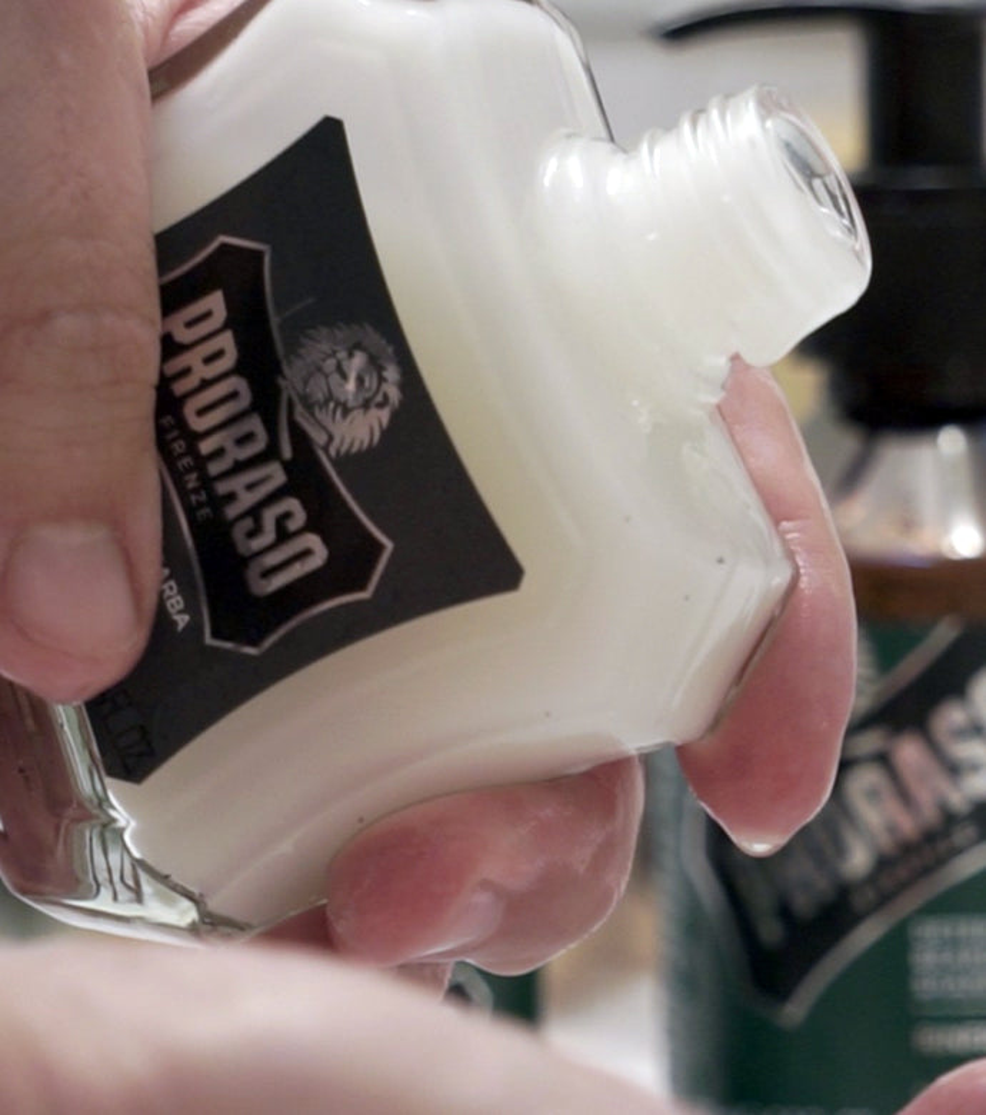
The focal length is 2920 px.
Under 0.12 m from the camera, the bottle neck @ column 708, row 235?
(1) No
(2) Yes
1
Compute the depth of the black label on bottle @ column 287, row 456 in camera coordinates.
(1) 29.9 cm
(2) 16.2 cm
1
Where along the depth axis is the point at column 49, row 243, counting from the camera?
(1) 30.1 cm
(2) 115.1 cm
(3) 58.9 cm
1
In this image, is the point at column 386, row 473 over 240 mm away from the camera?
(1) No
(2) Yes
2
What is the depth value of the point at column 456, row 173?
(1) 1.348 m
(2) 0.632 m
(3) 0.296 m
3
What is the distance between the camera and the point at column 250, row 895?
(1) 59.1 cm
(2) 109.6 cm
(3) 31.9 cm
3
